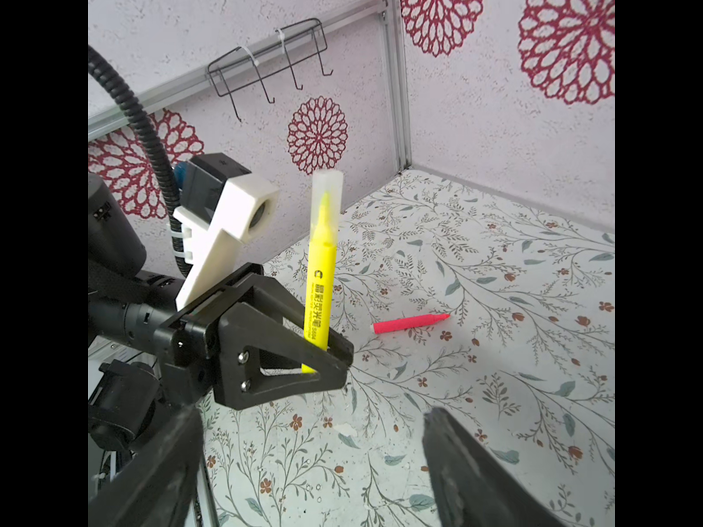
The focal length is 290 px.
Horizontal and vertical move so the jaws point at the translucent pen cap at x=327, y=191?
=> 0.9 cm to the right, 4.8 cm up
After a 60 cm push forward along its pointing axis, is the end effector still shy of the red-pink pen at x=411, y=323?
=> No
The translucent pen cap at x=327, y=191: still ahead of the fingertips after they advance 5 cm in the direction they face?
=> Yes
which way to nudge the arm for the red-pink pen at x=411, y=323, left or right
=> Right
